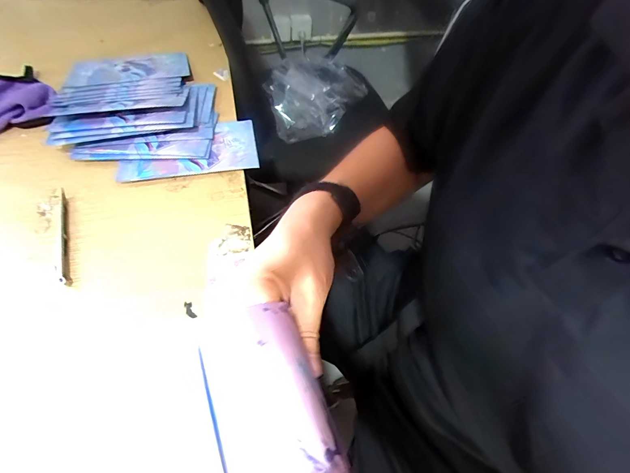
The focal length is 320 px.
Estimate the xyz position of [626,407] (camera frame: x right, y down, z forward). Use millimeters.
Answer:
(190, 105, 199)

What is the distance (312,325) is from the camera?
0.230 m

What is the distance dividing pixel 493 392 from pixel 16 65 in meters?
0.995

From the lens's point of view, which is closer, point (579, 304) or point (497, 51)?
point (579, 304)

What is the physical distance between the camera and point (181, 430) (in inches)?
14.74

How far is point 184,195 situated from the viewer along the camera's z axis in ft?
1.494

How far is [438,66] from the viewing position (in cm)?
31.5

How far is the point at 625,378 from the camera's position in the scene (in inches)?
7.65

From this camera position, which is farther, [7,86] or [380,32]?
[380,32]

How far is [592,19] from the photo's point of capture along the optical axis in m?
0.188

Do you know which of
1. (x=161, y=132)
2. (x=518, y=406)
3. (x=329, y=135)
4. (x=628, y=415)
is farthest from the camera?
(x=329, y=135)

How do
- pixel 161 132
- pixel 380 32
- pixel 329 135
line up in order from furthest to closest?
1. pixel 380 32
2. pixel 329 135
3. pixel 161 132

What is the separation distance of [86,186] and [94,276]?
0.491 ft

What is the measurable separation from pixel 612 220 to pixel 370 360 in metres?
0.375

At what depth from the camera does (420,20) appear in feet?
5.034

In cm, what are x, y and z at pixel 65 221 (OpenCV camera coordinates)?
(-32.4, -2.0, 42.1)

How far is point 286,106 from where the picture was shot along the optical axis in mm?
807

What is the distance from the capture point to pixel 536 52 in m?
0.219

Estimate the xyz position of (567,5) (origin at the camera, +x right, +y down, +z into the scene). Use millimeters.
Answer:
(155, -142, 200)

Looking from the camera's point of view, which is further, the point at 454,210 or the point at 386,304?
the point at 386,304

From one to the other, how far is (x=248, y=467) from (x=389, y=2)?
1.683 meters

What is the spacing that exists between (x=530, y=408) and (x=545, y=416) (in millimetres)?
15

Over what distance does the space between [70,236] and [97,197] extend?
6.5 centimetres
